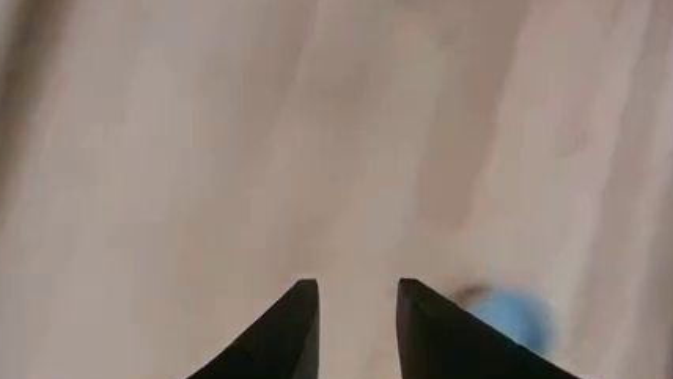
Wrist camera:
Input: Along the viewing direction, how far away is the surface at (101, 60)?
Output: 29.6 cm
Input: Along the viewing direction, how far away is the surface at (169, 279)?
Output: 29.8 cm
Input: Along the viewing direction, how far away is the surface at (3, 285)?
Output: 27.6 cm
